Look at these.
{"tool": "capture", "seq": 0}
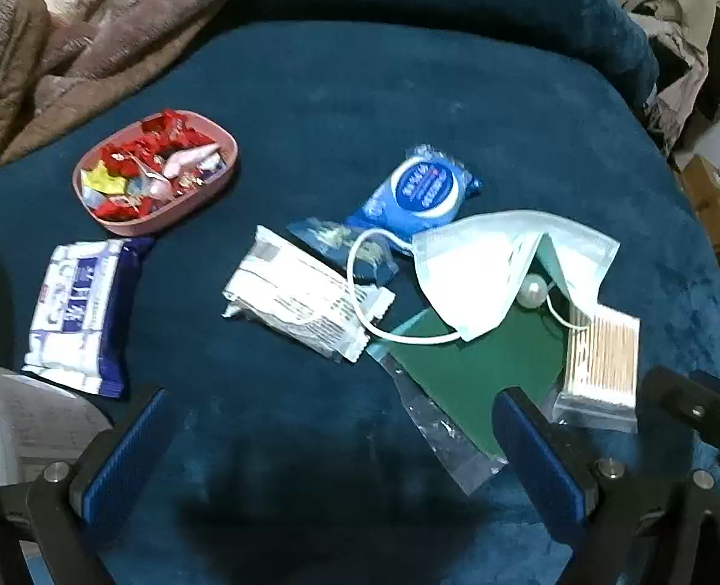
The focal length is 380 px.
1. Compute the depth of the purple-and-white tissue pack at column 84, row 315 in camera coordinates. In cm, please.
20.4 cm
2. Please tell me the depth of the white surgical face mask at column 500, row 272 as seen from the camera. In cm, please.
24.3 cm
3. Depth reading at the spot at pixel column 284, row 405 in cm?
22.0 cm
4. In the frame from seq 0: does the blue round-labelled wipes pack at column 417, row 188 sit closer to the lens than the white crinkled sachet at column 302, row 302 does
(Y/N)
N
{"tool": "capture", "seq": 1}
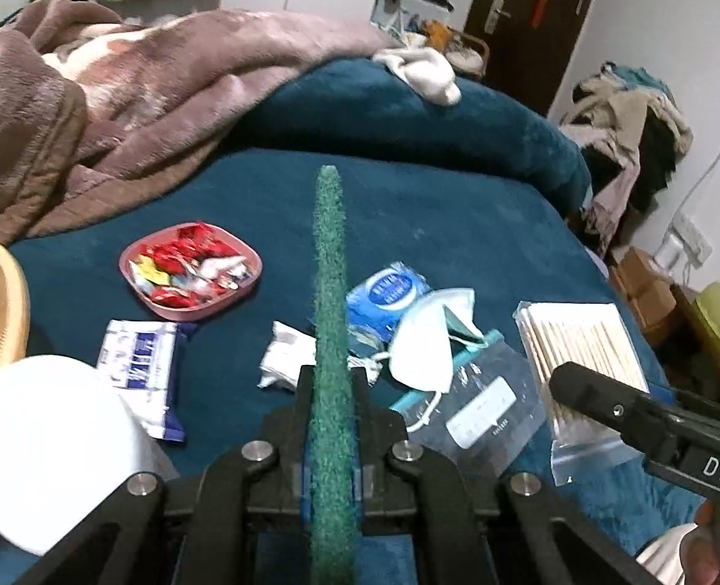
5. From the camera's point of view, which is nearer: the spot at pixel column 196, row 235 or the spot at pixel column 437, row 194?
The spot at pixel column 196, row 235
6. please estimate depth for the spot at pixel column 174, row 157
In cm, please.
51.1 cm
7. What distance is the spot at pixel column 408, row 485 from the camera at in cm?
7.2 cm
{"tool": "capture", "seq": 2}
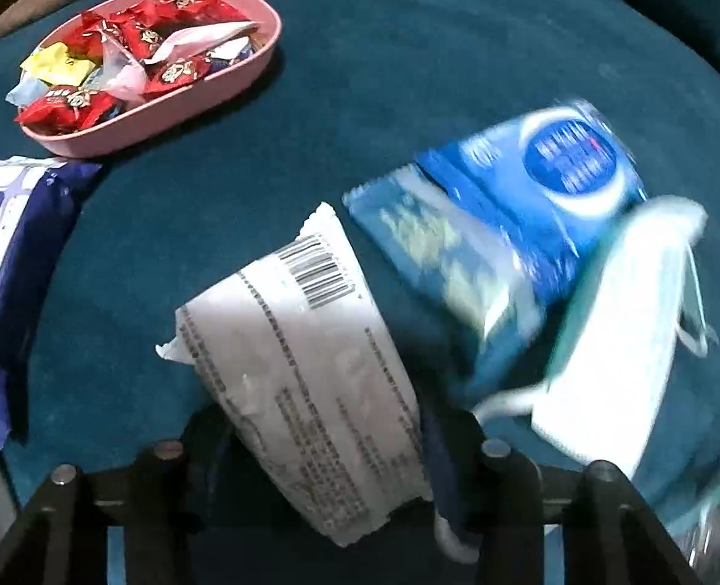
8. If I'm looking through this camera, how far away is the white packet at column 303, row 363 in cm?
10.1 cm
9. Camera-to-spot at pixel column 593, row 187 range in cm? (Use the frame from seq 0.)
36.1 cm
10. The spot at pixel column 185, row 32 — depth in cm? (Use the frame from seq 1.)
48.7 cm
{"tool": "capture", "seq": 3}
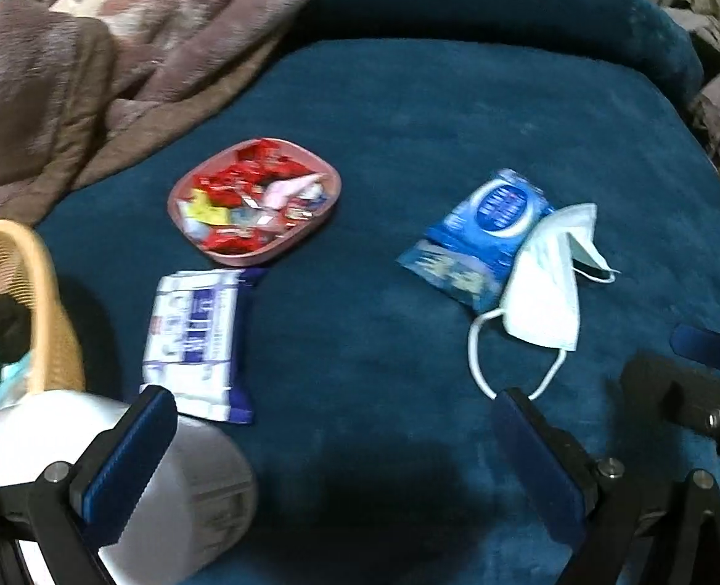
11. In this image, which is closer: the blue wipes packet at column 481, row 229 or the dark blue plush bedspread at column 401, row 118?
The blue wipes packet
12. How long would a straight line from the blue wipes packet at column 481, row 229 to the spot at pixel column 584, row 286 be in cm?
11.1 cm
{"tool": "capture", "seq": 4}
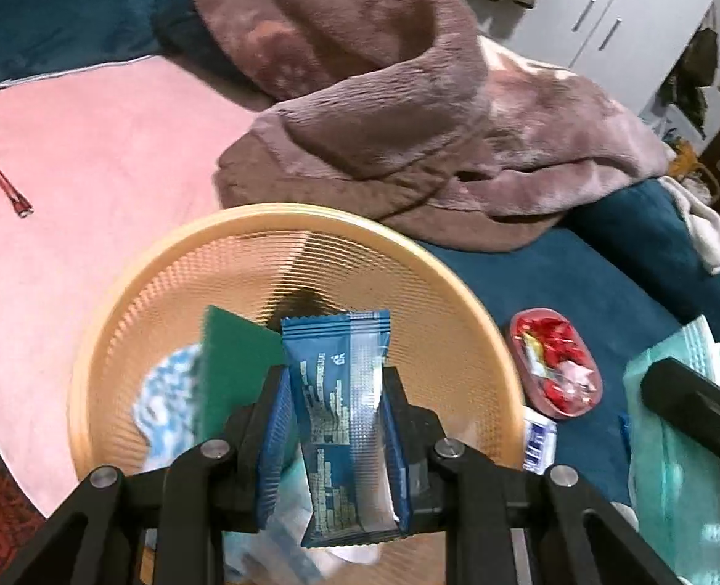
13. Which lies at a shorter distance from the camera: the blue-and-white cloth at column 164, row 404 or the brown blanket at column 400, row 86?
The blue-and-white cloth
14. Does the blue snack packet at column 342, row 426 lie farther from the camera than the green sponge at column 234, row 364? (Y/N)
N
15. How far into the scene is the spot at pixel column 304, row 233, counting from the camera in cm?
27.3 cm
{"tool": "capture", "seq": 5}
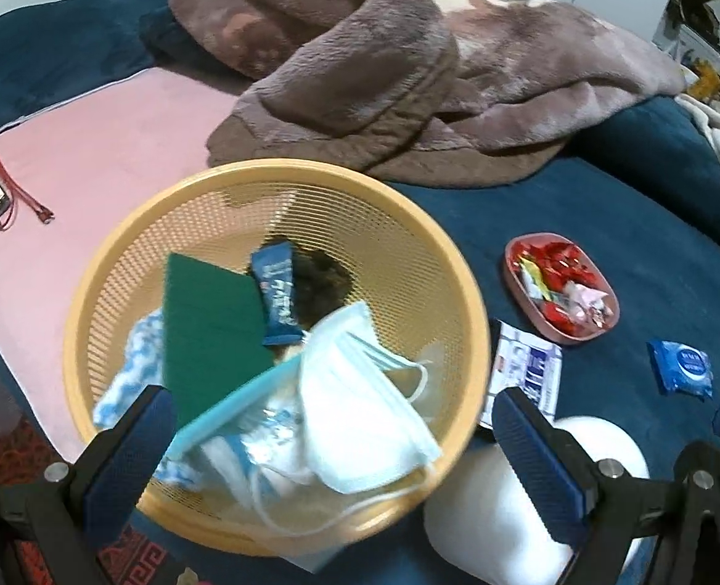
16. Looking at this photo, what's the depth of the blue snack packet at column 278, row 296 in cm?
27.7 cm
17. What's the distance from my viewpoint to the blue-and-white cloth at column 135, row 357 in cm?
20.3 cm
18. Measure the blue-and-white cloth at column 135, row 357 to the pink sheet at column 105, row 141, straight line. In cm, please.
42.4 cm
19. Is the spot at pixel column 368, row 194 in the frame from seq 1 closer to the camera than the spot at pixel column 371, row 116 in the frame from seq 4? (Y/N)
N
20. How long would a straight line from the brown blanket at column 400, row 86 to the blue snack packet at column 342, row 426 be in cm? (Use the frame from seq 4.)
32.1 cm
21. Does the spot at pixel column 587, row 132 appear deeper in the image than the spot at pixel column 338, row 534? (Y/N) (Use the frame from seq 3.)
Y
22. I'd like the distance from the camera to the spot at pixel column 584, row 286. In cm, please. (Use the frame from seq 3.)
29.4 cm
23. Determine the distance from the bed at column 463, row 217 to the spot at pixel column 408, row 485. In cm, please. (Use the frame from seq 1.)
61.7 cm
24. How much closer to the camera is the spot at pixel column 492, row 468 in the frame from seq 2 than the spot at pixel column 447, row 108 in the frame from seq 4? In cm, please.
28.3 cm
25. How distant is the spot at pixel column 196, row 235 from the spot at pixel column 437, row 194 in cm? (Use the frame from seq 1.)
44.8 cm
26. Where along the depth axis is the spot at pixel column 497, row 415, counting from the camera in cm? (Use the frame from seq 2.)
12.6 cm
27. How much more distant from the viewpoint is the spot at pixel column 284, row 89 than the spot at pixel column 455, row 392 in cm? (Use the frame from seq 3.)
19.1 cm
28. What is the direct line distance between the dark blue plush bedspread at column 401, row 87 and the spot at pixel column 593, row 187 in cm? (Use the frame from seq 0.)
25.5 cm
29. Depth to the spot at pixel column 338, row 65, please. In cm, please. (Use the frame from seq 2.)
17.2 cm
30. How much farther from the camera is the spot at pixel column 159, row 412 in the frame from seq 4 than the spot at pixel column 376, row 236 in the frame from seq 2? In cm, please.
4.8 cm
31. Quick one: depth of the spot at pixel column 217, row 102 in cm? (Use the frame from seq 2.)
14.5 cm
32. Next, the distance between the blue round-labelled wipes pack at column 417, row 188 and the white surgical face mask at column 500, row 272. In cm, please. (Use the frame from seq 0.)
9.0 cm
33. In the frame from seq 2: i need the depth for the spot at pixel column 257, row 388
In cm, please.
9.8 cm
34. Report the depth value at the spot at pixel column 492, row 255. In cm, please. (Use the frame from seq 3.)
28.2 cm
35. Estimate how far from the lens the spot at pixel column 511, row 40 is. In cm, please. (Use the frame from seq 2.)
20.5 cm
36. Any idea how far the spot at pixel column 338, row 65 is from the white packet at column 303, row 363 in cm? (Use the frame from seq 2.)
15.5 cm
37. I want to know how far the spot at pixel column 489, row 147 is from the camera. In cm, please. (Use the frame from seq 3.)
38.3 cm
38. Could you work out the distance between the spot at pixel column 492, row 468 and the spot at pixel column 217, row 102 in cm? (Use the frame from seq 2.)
17.0 cm
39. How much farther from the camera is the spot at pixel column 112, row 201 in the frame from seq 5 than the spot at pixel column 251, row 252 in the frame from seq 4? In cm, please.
11.6 cm
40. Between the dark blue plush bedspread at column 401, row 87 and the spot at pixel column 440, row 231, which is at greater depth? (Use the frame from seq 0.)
The dark blue plush bedspread at column 401, row 87
